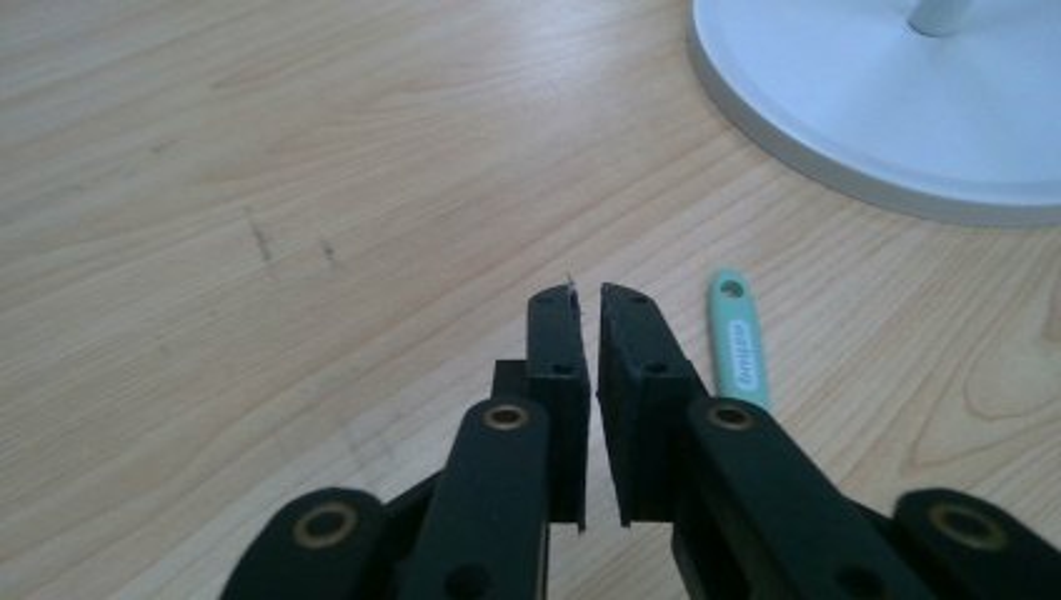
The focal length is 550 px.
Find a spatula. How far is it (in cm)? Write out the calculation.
Pixel: (736, 338)
Edges: (715, 344), (759, 337)
Size in the image = √((759 − 715)² + (344 − 337)²) = 45 px
Real size ≈ 1.4 cm
Distance = focal length × real size / size in the image = 550 × 1.4 / 45 = 17.1 cm
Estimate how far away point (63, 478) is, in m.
0.163
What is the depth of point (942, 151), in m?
0.207
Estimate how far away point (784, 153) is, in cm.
21.7
